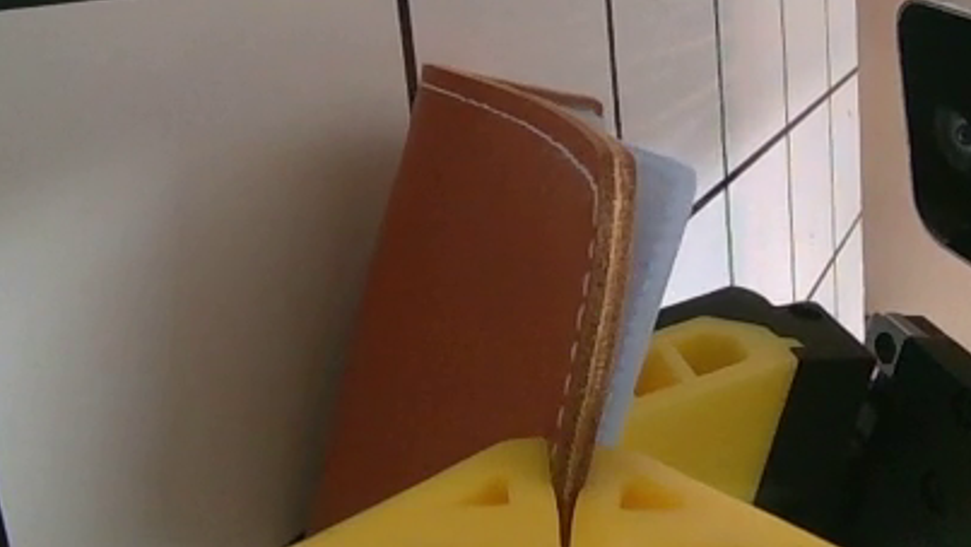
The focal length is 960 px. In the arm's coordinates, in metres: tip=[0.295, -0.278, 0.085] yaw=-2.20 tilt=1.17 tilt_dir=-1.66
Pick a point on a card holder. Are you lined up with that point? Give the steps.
Card holder: pixel (473, 287)
Where the gripper would land if it went straight down: (63, 409)
Offset right in the image ≈ 0.022 m
Offset up in the image ≈ 0.017 m
Image right, in the arm's axes = (cos(yaw), sin(yaw)) = (cos(-2.20), sin(-2.20)) = (-0.589, -0.808)
Image up, in the arm's axes = (-sin(yaw), cos(yaw)) = (0.808, -0.589)
Move = offset right × image right + offset up × image up = 0.022 × (-0.589, -0.808) + 0.017 × (0.808, -0.589) = (0.001, -0.028) m
Target = tip + move = (0.295, -0.278) + (0.001, -0.028) = (0.296, -0.306) m
Length of the move = √(0.001² + (-0.028)²) = 0.028 m
Lined up (within 0.02 m)? 0.028 ≥ 0.02, so no
